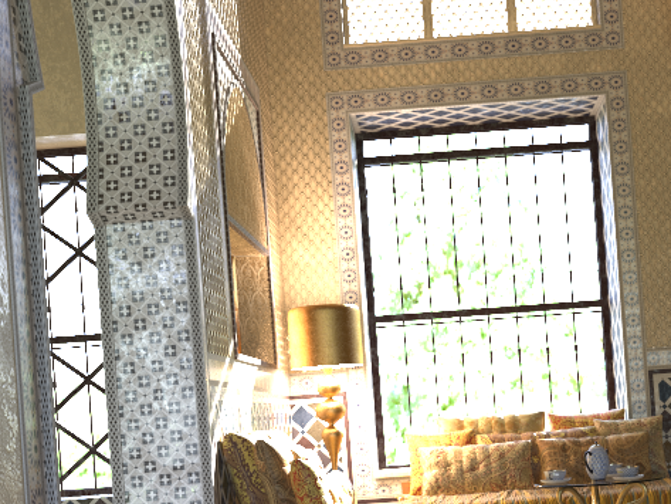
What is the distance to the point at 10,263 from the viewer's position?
5130 mm

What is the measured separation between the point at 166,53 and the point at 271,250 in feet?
14.4

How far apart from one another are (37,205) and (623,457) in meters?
8.57

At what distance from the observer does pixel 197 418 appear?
8.73 metres

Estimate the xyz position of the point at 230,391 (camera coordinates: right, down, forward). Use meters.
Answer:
(-0.83, 1.10, 9.92)

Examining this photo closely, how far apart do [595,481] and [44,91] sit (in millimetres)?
7760

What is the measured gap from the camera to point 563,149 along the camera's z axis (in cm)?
1479

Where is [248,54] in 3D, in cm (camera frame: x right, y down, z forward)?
(-84, -191, 1280)

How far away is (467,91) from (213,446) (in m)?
6.32

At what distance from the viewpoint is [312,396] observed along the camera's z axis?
44.9 ft

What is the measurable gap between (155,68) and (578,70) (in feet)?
20.5

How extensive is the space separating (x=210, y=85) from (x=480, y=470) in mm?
4886

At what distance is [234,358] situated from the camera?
1027 centimetres

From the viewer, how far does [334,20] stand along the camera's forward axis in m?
14.2

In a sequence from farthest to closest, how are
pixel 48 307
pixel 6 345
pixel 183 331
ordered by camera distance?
pixel 48 307 > pixel 183 331 > pixel 6 345

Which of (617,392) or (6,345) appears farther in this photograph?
(617,392)

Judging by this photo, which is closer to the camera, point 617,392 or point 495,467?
point 495,467

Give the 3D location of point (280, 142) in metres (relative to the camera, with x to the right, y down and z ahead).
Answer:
(-0.59, -1.17, 14.09)

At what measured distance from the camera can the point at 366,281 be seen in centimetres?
1476

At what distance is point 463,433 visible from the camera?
13.1m

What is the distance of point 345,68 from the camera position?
14.1 m

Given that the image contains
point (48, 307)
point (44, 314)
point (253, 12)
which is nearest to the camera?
point (44, 314)

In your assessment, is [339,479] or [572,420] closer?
[339,479]
